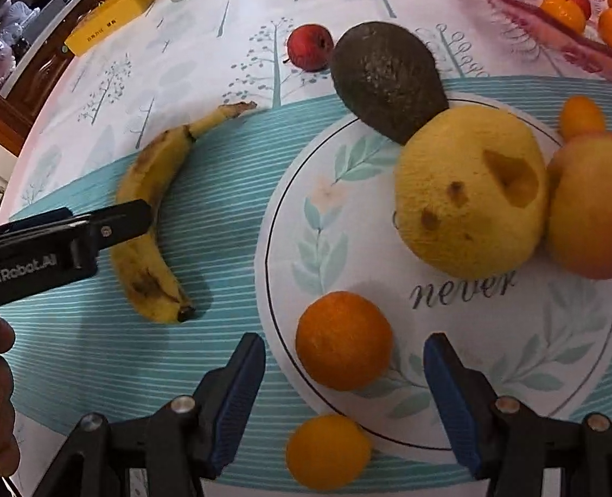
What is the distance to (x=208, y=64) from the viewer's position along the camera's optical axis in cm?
26.1

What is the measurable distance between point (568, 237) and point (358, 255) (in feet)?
0.320

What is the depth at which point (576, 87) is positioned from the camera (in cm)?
15.5

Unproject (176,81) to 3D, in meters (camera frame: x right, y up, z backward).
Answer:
(-0.126, 0.156, -0.267)

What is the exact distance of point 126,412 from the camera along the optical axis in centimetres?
17.0

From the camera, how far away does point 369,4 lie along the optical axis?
0.236m

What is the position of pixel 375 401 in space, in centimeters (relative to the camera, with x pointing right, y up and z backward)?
(3.0, -6.9, -13.6)

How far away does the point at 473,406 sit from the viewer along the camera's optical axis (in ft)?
0.236

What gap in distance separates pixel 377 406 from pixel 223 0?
1.456 ft

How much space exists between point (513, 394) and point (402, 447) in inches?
2.21

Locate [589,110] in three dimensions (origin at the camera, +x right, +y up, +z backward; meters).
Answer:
(0.153, 0.079, -0.120)

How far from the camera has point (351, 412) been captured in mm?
137

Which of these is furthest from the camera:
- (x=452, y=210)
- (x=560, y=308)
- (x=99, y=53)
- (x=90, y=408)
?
(x=99, y=53)

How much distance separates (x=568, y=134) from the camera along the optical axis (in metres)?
0.133

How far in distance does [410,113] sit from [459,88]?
0.072m

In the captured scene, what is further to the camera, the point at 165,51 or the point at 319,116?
the point at 165,51

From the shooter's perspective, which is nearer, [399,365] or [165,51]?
[399,365]

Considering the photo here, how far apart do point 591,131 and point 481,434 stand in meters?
0.167

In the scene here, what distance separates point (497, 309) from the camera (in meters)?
0.132

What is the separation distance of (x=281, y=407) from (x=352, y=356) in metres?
0.056

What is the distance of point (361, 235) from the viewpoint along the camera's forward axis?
16.4 cm

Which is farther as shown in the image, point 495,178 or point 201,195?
point 201,195

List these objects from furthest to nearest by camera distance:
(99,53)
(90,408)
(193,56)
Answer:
(99,53), (193,56), (90,408)
